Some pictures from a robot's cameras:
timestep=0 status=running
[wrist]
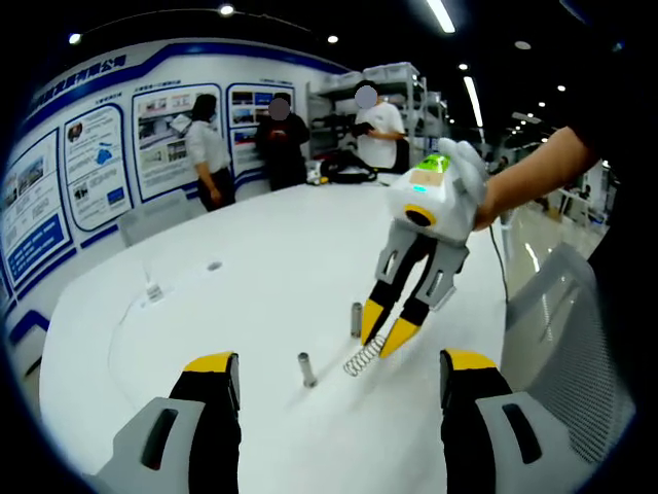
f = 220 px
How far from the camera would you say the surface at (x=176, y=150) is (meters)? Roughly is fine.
1.5
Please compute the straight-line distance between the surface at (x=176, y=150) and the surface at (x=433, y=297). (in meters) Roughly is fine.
2.2
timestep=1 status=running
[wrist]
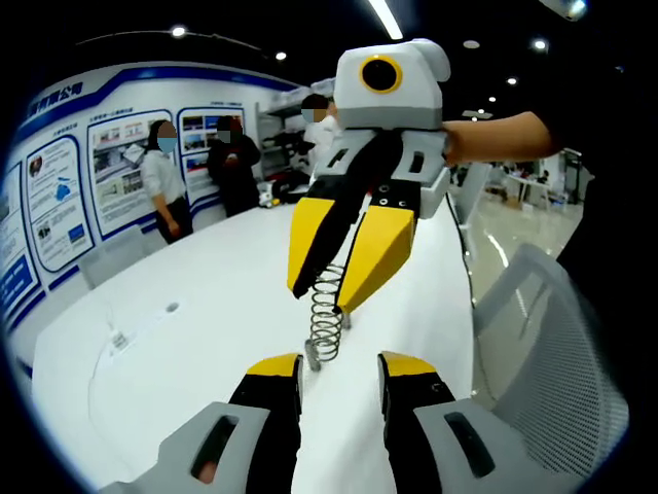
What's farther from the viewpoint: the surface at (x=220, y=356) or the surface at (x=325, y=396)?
surface at (x=220, y=356)
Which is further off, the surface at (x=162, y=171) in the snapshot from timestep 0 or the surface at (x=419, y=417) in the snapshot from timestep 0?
surface at (x=162, y=171) in the snapshot from timestep 0
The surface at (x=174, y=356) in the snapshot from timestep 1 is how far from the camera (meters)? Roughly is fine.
0.3
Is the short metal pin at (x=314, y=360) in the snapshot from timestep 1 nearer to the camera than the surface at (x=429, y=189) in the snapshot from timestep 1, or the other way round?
surface at (x=429, y=189) in the snapshot from timestep 1
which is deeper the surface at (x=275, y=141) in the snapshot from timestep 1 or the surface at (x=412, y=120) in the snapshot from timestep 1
surface at (x=275, y=141) in the snapshot from timestep 1
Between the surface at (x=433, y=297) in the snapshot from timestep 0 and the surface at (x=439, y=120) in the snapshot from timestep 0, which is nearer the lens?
surface at (x=433, y=297) in the snapshot from timestep 0
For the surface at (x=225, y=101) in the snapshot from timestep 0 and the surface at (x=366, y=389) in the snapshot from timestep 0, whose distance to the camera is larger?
surface at (x=225, y=101) in the snapshot from timestep 0
